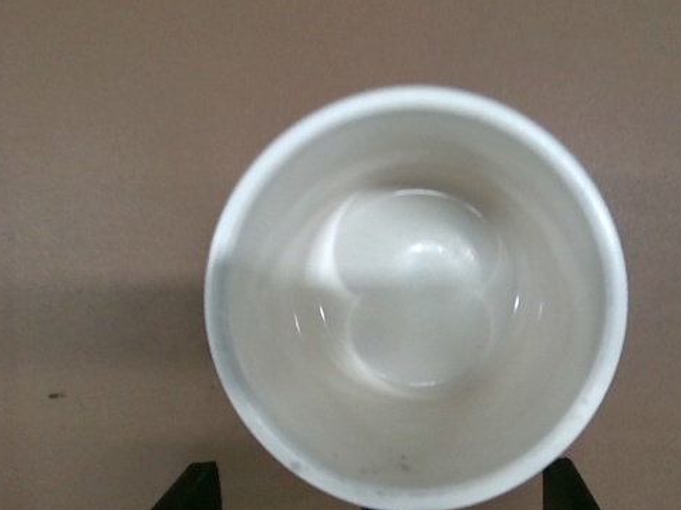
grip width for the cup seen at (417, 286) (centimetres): 10
